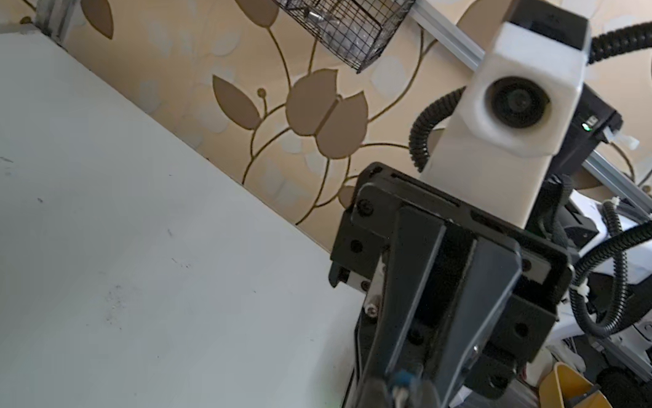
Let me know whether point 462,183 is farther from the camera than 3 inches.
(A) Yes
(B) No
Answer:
A
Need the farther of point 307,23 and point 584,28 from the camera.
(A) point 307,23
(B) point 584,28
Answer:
A
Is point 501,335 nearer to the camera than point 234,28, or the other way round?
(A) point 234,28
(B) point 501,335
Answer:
B
